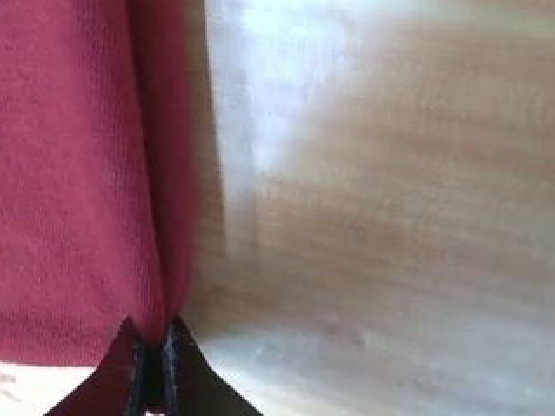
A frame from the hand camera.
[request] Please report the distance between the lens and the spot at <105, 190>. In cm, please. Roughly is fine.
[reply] About 12 centimeters from the camera.
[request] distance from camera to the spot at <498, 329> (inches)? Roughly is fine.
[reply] Estimated at 5 inches.
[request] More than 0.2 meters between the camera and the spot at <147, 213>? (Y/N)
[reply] N.
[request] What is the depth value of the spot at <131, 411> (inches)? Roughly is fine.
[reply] The camera is 4 inches from the spot at <131, 411>.
